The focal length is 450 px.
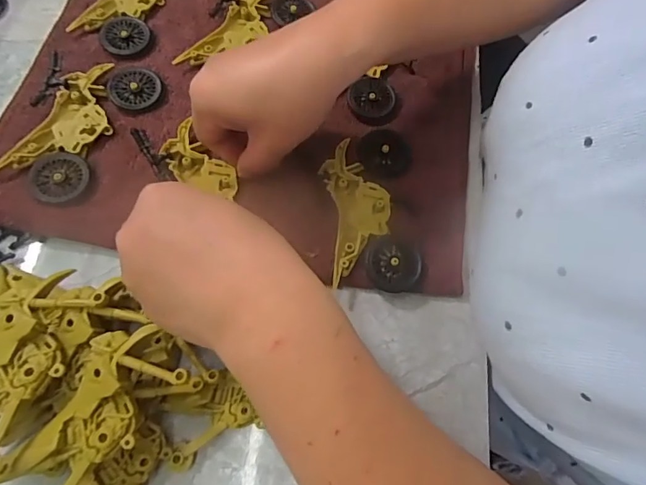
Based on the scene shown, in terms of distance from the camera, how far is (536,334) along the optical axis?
0.697ft

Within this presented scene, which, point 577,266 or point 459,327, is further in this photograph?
point 459,327

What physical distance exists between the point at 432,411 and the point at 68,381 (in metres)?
0.201

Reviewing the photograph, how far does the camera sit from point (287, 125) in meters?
0.258

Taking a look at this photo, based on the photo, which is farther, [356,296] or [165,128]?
[165,128]

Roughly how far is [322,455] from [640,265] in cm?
15.0

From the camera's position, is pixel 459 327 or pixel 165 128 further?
pixel 165 128

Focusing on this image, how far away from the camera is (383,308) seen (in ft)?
0.980

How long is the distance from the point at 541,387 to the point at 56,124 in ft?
1.157

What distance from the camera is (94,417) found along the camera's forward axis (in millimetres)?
241

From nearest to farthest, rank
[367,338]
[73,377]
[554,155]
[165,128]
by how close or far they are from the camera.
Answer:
[554,155]
[73,377]
[367,338]
[165,128]

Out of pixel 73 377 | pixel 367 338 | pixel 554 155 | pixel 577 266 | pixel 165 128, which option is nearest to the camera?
pixel 577 266

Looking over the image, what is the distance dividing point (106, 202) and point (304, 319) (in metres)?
0.192

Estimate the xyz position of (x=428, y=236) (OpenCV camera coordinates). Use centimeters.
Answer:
(7.3, -0.4, 30.6)

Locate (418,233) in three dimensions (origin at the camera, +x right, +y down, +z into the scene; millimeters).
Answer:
(66, -6, 306)

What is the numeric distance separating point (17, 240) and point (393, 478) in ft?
0.928

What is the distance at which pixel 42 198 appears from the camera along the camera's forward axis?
0.316 m

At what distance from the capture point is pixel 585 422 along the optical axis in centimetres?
20.3

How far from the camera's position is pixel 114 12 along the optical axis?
37.6cm

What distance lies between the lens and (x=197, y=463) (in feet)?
0.888

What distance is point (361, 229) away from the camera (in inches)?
11.95

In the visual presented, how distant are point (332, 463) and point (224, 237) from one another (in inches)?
4.19

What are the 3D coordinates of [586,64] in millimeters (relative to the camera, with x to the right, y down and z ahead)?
(129, -87, 204)
